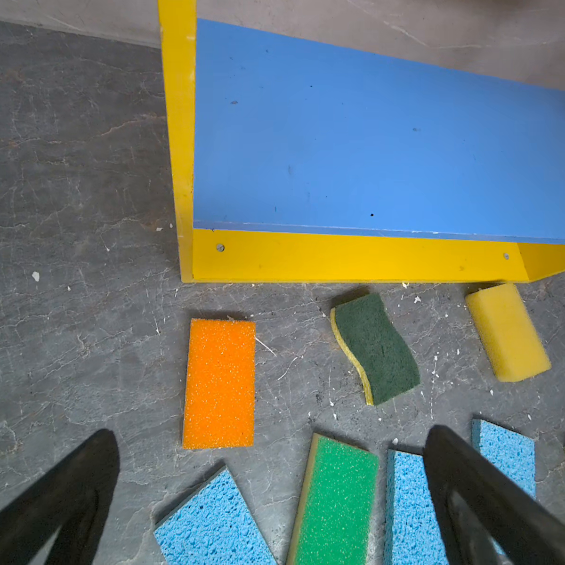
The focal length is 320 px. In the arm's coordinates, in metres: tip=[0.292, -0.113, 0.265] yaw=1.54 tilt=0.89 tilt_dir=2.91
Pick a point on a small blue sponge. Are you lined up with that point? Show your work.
Small blue sponge: pixel (506, 448)
Where the gripper would land if lowered vertically: (216, 423)
Offset right in the picture ≈ 0.341 m
Offset up in the picture ≈ -0.030 m
Picture right, in the arm's axes = (cos(yaw), sin(yaw)) = (cos(1.54), sin(1.54)) = (0.031, 1.000)
Picture up, in the arm's axes = (-sin(yaw), cos(yaw)) = (-1.000, 0.031)
Move = offset right × picture right + offset up × picture up = 0.341 × (0.031, 1.000) + (-0.030) × (-1.000, 0.031) = (0.041, 0.340) m
New position = tip + move = (0.292, -0.113) + (0.041, 0.340) = (0.333, 0.227) m
Distance to move = √(0.041² + 0.340²) = 0.342 m
Lined up (within 0.02 m)? 0.342 ≥ 0.02, so no
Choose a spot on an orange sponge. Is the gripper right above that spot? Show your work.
Orange sponge: pixel (221, 342)
Where the gripper would land if lowered vertically: (216, 423)
Offset right in the picture ≈ 0.001 m
Offset up in the picture ≈ 0.072 m
Picture right, in the arm's axes = (cos(yaw), sin(yaw)) = (cos(1.54), sin(1.54)) = (0.031, 1.000)
Picture up, in the arm's axes = (-sin(yaw), cos(yaw)) = (-1.000, 0.031)
Move = offset right × picture right + offset up × picture up = 0.001 × (0.031, 1.000) + 0.072 × (-1.000, 0.031) = (-0.072, 0.003) m
New position = tip + move = (0.292, -0.113) + (-0.072, 0.003) = (0.220, -0.110) m
Distance to move = √((-0.072)² + 0.003²) = 0.072 m
Lined up (within 0.02 m)? 0.072 ≥ 0.02, so no
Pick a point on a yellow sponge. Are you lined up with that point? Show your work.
Yellow sponge: pixel (513, 346)
Where the gripper would land if lowered vertically: (216, 423)
Offset right in the picture ≈ 0.372 m
Offset up in the picture ≈ 0.080 m
Picture right, in the arm's axes = (cos(yaw), sin(yaw)) = (cos(1.54), sin(1.54)) = (0.031, 1.000)
Picture up, in the arm's axes = (-sin(yaw), cos(yaw)) = (-1.000, 0.031)
Move = offset right × picture right + offset up × picture up = 0.372 × (0.031, 1.000) + 0.080 × (-1.000, 0.031) = (-0.068, 0.374) m
New position = tip + move = (0.292, -0.113) + (-0.068, 0.374) = (0.224, 0.261) m
Distance to move = √((-0.068)² + 0.374²) = 0.380 m
Lined up (within 0.02 m)? 0.380 ≥ 0.02, so no
